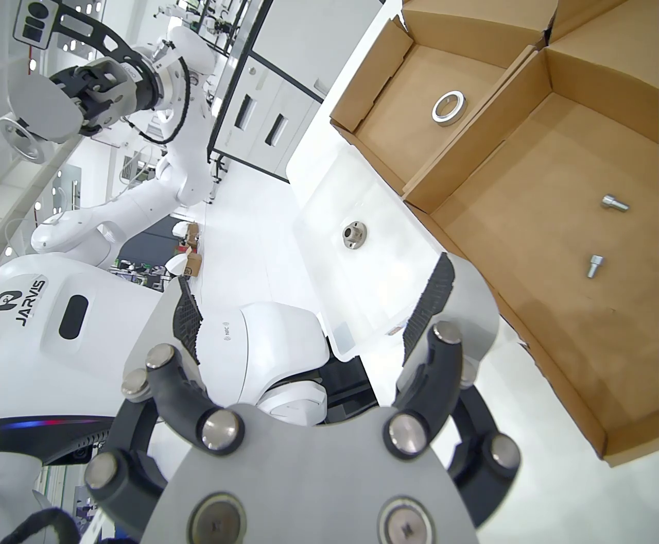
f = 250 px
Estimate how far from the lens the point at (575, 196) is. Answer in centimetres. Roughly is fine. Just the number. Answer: 24
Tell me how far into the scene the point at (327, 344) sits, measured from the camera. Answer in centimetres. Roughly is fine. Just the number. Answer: 56
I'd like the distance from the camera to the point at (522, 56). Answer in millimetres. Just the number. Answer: 242
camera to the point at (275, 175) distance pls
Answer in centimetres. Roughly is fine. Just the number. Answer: 111
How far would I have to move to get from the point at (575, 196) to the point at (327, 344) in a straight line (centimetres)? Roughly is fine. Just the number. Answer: 48
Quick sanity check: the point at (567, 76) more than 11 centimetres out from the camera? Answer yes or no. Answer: Yes
